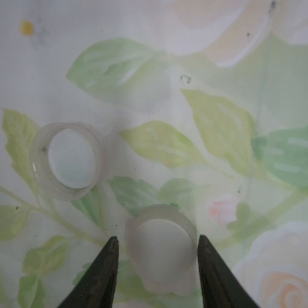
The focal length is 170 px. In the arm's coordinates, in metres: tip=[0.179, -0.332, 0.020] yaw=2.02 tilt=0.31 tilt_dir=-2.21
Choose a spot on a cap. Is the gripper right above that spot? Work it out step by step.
Cap: at (164, 255)
Where the gripper would land: (160, 246)
Error right in the image ≈ 0.002 m
Error up in the image ≈ -0.004 m
Image right, in the arm's axes = (cos(yaw), sin(yaw)) = (cos(2.02), sin(2.02)) = (-0.434, 0.901)
Image up, in the arm's axes = (-sin(yaw), cos(yaw)) = (-0.901, -0.434)
Move = error right × image right + error up × image up = 0.002 × (-0.434, 0.901) + (-0.004) × (-0.901, -0.434) = (0.003, 0.004) m
Goal = tip + move = (0.179, -0.332) + (0.003, 0.004) = (0.182, -0.328) m
Distance to move = √(0.003² + 0.004²) = 0.005 m
Lined up (within 0.02 m)? 0.005 < 0.02, so yes
